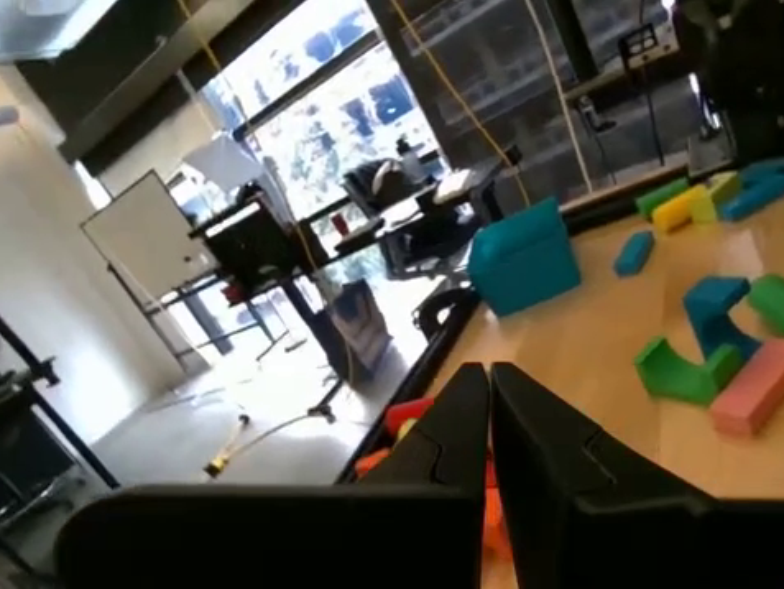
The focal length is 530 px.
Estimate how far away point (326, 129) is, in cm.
384.4
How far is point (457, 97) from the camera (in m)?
3.440
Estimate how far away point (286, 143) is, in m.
3.975
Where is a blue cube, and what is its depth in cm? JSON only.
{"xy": [525, 270], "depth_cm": 59.9}
